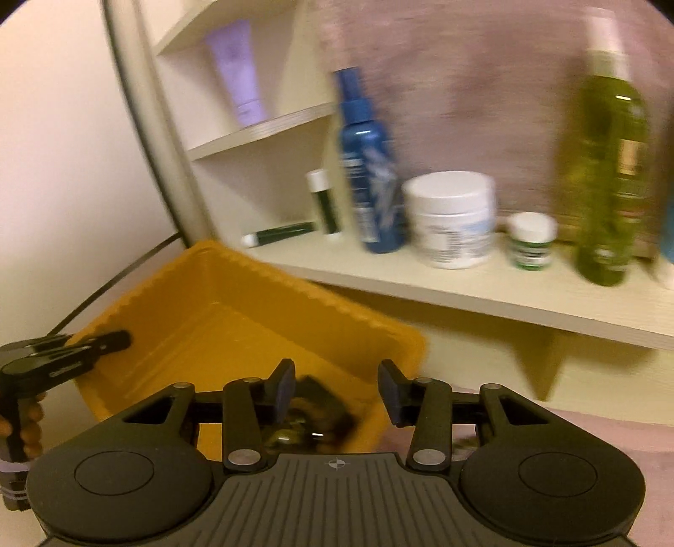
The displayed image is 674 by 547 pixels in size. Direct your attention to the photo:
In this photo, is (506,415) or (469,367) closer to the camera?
(506,415)

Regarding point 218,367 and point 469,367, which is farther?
point 218,367

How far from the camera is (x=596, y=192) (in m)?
0.136

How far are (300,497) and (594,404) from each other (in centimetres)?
26.9

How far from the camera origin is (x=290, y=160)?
1.098 feet

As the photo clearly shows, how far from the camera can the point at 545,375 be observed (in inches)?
7.84

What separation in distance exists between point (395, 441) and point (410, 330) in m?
0.089

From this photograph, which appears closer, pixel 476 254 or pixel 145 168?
pixel 476 254

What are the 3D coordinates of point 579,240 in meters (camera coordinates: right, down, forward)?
(0.170, -0.035, 0.168)

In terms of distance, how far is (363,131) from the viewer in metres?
0.212

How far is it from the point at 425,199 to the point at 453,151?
5.9 cm

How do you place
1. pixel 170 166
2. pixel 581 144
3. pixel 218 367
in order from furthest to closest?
pixel 170 166 > pixel 218 367 > pixel 581 144

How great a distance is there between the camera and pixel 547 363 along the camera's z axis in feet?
0.635

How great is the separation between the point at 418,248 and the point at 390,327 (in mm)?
66

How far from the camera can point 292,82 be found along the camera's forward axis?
0.270 metres

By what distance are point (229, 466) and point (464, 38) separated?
0.258m

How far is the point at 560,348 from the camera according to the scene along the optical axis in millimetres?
174

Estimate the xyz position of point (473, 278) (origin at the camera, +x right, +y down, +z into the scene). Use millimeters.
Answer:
(97, -9, 205)

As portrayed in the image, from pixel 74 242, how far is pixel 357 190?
443mm

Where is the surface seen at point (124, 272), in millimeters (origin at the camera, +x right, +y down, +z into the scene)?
(-353, -31, 445)

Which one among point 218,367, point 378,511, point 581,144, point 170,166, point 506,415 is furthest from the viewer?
point 170,166

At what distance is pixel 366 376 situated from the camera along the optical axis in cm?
27.2

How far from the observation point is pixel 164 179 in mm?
455
